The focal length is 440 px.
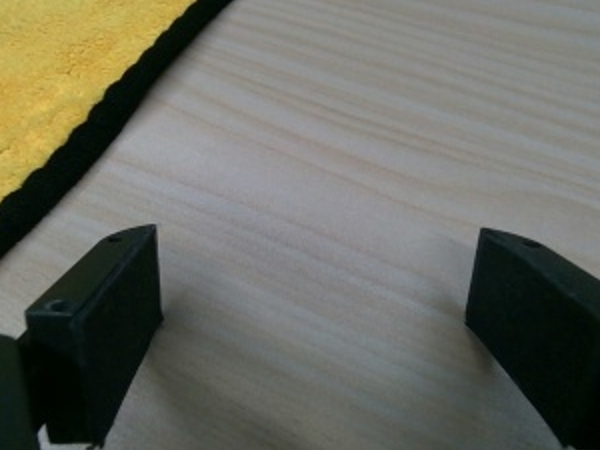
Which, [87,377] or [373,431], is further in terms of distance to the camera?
[373,431]

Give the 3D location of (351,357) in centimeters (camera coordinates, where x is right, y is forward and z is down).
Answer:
(1.1, 10.1, 3.0)

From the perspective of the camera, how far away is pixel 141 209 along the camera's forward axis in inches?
4.57

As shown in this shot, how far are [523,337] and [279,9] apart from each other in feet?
0.453

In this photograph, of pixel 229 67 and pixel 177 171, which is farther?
pixel 229 67

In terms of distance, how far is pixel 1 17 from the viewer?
0.483 feet

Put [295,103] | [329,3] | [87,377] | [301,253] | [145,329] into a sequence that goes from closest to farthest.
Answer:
[87,377], [145,329], [301,253], [295,103], [329,3]

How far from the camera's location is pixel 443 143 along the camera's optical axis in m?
0.133

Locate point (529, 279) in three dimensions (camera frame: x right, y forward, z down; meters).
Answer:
(0.037, 0.073, 0.009)

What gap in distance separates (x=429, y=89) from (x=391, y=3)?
0.149 ft

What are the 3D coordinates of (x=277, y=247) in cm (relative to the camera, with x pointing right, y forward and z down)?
(-0.6, 11.3, 0.6)

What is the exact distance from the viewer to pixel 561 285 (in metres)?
0.067

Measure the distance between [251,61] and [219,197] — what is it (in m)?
0.055

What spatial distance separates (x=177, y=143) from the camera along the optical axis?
12.8cm

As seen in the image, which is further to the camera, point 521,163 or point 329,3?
point 329,3

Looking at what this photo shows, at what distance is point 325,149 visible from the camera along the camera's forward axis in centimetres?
12.9

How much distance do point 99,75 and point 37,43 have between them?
29mm

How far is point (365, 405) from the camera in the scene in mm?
96

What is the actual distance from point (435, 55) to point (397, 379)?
11.0 centimetres

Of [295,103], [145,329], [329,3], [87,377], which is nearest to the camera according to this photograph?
[87,377]

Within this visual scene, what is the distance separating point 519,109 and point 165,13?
125 mm

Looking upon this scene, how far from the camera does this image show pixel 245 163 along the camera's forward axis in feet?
0.412

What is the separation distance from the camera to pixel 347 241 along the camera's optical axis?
11.5 centimetres
